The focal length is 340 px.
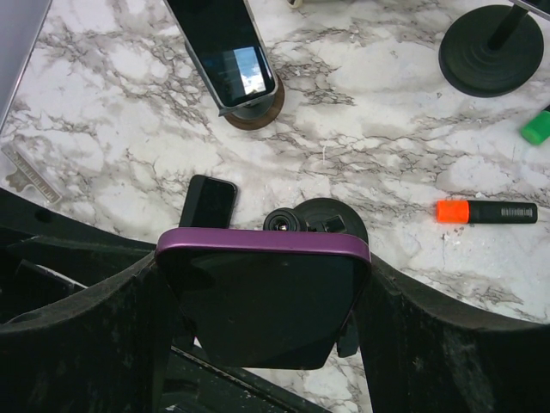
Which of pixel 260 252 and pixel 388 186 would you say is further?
pixel 388 186

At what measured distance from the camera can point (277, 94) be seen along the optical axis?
0.459 metres

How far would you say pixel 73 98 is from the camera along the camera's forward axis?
0.542 m

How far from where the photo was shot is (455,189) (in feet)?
1.334

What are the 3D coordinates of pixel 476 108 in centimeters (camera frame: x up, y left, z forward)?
(12.3, -24.5, 41.0)

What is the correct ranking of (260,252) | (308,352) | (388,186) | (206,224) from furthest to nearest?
(206,224), (388,186), (308,352), (260,252)

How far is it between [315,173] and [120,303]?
376 mm

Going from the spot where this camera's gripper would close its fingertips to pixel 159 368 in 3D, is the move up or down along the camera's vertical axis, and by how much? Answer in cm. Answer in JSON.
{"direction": "down", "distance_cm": 3.6}

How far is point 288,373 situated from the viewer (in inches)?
16.83

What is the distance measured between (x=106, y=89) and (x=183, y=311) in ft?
1.666

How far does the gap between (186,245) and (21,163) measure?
23.42 inches

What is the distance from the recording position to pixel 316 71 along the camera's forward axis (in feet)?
1.503

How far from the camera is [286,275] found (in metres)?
0.114

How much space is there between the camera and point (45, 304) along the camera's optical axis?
195 mm

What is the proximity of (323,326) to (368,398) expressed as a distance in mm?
325

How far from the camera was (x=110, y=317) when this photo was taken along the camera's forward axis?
8.1 cm

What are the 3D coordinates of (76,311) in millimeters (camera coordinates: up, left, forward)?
(-23, 46, 76)

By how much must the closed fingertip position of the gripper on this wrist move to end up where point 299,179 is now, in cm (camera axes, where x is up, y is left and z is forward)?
(5.9, -3.5, 29.9)

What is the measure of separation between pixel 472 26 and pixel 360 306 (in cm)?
43.3

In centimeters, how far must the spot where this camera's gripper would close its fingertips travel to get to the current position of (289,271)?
3.9

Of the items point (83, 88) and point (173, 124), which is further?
point (83, 88)

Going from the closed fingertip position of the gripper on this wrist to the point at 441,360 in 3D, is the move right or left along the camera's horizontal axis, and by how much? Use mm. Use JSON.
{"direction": "right", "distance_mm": 37}

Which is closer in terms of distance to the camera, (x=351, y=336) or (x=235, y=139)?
(x=351, y=336)

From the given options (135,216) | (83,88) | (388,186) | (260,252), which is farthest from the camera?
(83,88)

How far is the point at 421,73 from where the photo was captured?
1.404 feet

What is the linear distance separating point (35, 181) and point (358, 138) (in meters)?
0.505

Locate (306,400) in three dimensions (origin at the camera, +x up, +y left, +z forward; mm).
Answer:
(-240, -36, 420)
